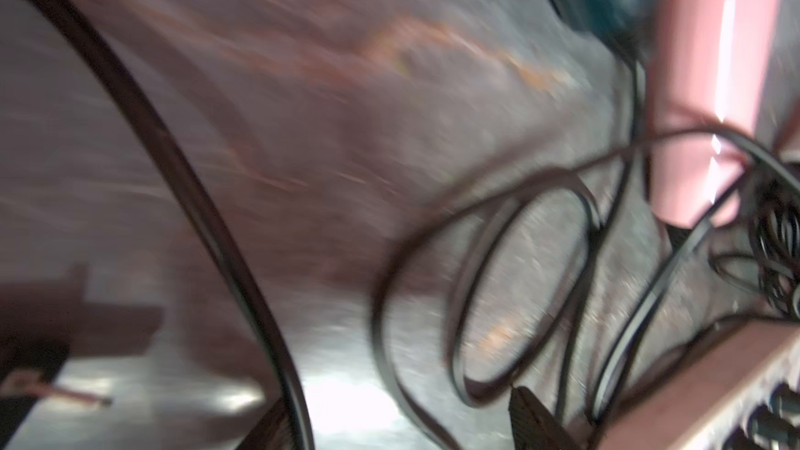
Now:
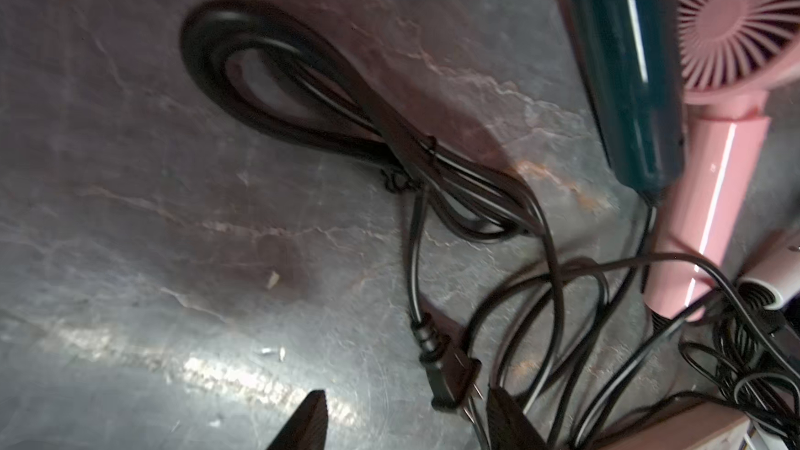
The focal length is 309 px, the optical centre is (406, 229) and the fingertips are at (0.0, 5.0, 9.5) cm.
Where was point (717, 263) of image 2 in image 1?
[746, 128]
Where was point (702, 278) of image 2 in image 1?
[727, 156]
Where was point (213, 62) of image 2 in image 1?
out of view
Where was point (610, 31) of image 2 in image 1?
out of view
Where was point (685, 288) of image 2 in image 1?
[705, 178]
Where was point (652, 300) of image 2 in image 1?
[662, 206]
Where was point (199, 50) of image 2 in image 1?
out of view
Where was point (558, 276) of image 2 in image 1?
[514, 199]
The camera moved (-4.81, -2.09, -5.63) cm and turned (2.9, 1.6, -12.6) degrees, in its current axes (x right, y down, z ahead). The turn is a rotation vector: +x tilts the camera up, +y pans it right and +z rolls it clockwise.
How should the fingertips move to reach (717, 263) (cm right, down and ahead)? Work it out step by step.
Same point in image 1: (746, 128)
Lens distortion: small, but non-square pixels can throw off triangulation
Depth ≈ 18.9 cm
Right of the camera ≈ 19.1 cm
Down from the camera ≈ 1.9 cm
Offset = (right, down, depth) - fingertips = (19.1, 1.9, 18.9) - (0.0, 5.0, 9.5) = (19.1, -3.1, 9.4) cm
Between the fingers? no
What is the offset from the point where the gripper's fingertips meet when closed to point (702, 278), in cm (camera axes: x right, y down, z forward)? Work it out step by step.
Same point in image 1: (727, 156)
Lens distortion: small, but non-square pixels can throw off triangulation
Depth ≈ 19.0 cm
Right of the camera ≈ 18.3 cm
Down from the camera ≈ 2.8 cm
Offset = (right, down, depth) - fingertips = (18.3, 2.8, 19.0) - (0.0, 5.0, 9.5) = (18.3, -2.2, 9.5) cm
Between the fingers? no
